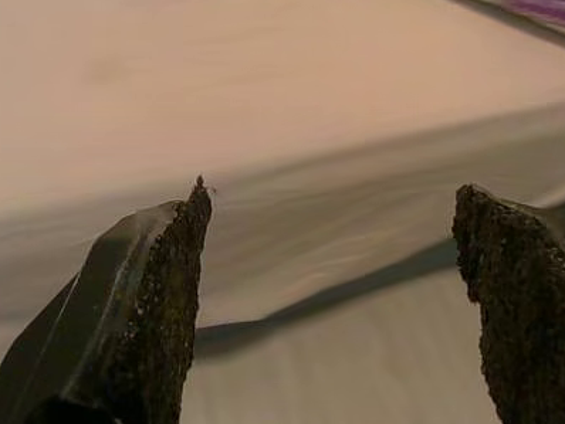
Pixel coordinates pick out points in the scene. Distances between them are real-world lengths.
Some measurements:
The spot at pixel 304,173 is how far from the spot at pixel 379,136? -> roughly 7.3 centimetres
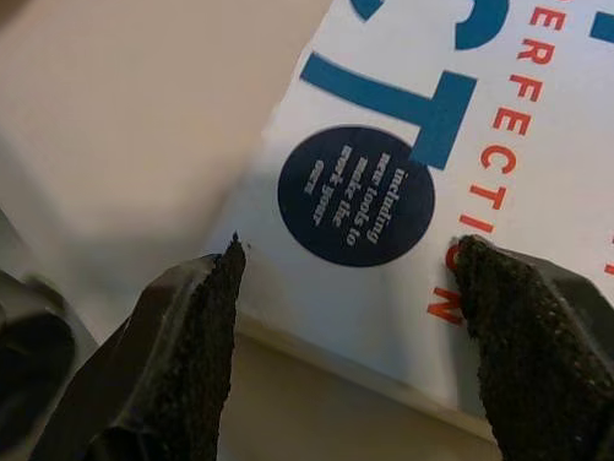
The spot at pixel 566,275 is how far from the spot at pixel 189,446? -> roughly 6.1 centimetres
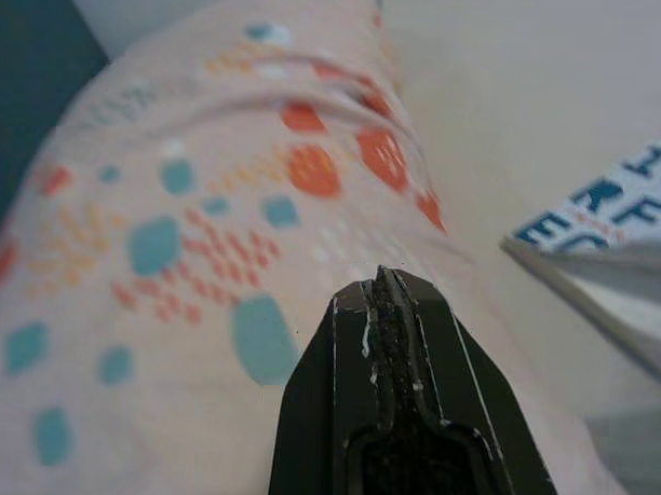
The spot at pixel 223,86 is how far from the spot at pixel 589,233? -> roughly 27.7 centimetres
